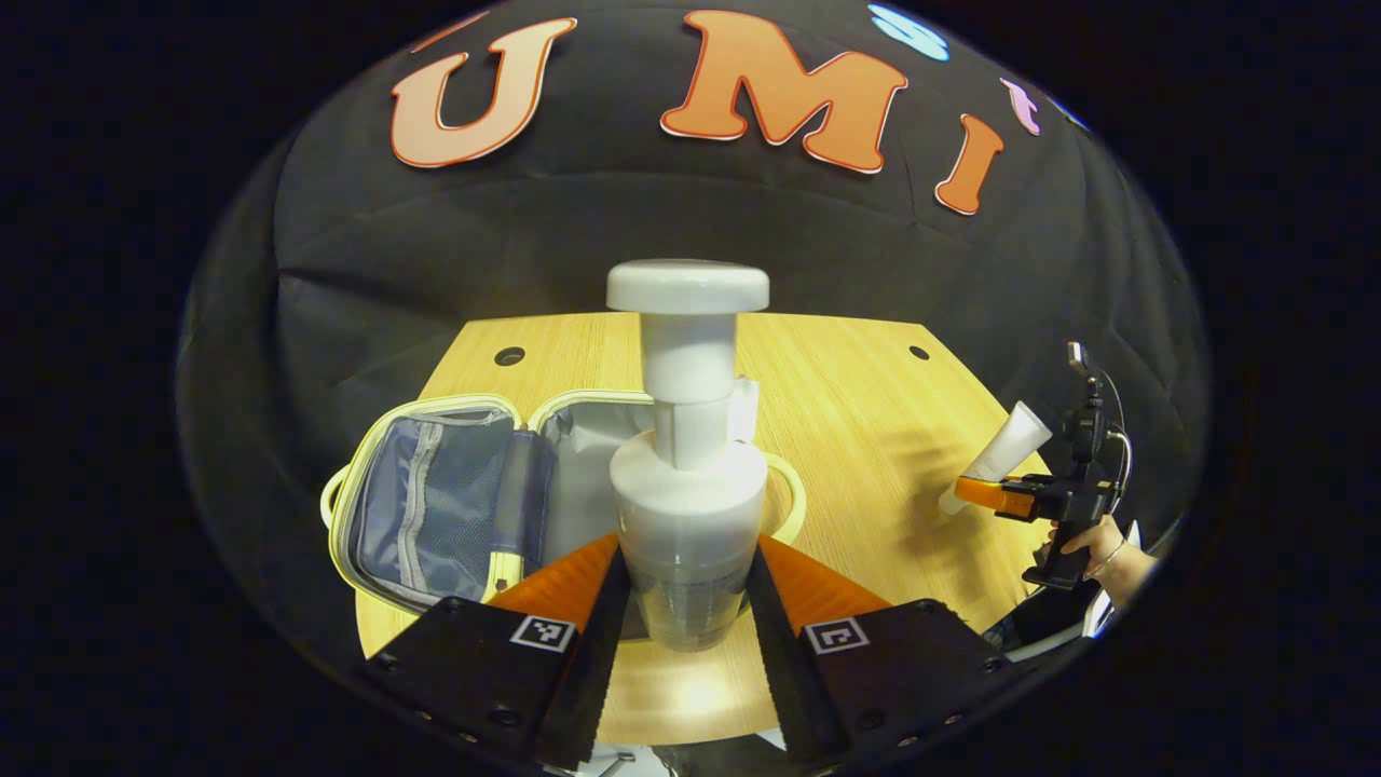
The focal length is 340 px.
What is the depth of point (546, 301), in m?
0.63
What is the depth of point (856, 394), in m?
0.55
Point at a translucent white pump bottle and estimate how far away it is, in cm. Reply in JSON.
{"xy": [687, 473], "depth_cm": 9.3}
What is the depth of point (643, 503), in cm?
8.8
